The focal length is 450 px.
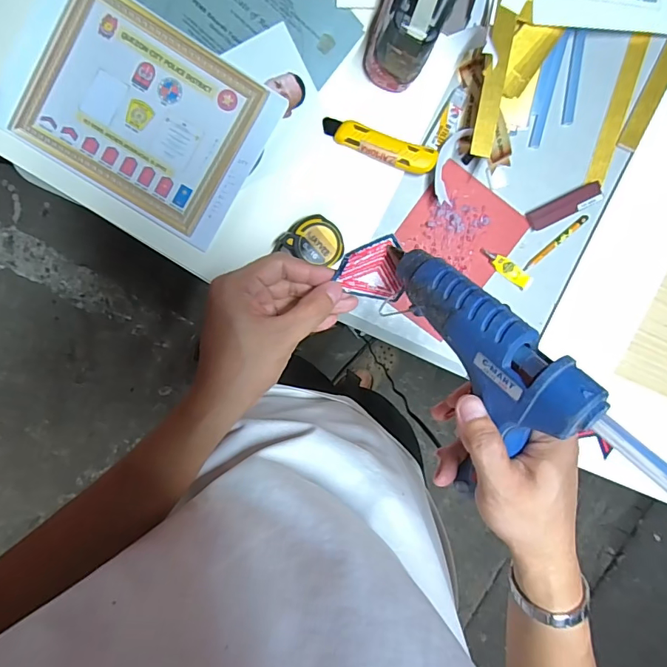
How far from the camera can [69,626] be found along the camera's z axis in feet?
0.71

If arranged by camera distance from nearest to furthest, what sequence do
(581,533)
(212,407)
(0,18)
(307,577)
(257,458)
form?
(307,577), (212,407), (257,458), (0,18), (581,533)

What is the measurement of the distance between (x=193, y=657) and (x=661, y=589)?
1.87 meters

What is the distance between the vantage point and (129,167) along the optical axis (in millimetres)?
566

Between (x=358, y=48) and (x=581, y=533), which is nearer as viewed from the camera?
(x=358, y=48)

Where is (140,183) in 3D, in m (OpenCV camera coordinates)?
(-0.242, -0.187, 0.568)

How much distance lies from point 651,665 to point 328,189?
1.95m

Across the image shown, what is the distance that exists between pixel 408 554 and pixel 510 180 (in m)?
0.47

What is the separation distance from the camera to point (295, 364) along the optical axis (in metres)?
0.60

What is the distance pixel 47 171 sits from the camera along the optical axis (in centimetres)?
56.5

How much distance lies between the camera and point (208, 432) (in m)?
0.31

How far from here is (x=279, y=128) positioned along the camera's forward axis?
56.5 centimetres

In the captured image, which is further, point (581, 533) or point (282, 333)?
point (581, 533)

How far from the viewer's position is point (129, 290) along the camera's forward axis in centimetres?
128.6

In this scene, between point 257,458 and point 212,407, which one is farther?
point 257,458

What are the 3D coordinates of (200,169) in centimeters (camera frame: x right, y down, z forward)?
(-16.7, -20.5, 56.9)

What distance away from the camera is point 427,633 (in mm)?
257

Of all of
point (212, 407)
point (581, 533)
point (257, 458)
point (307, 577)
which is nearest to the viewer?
point (307, 577)

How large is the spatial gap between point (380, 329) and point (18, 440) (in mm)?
1310

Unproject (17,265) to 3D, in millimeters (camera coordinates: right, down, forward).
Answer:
(-896, -194, 1288)

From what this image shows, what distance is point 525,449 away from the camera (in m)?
0.28

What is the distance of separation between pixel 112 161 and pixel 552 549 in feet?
1.99

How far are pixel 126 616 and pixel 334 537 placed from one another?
12.5 cm
